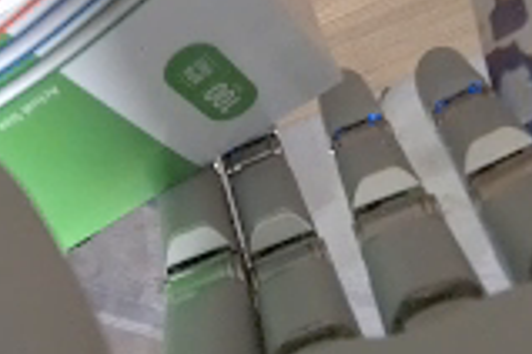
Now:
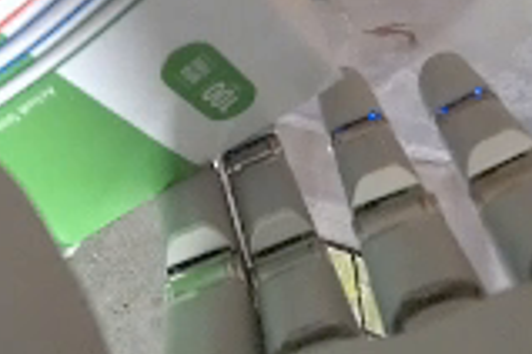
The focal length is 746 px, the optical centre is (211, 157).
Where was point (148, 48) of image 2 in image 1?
moved
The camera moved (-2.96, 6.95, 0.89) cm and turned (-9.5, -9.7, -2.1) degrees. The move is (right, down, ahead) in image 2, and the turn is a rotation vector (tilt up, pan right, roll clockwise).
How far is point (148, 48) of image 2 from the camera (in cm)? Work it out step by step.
Same point in image 1: it moved, so can't triangulate
Depth by eye ≈ 12.6 cm
